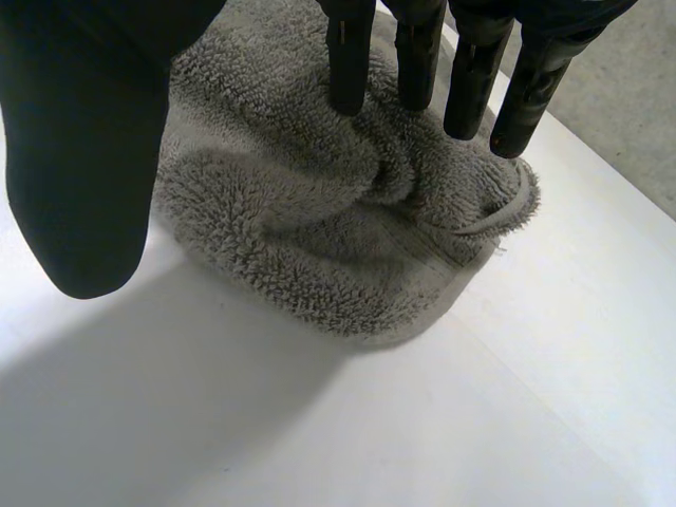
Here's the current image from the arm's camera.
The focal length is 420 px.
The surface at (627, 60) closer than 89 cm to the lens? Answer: yes
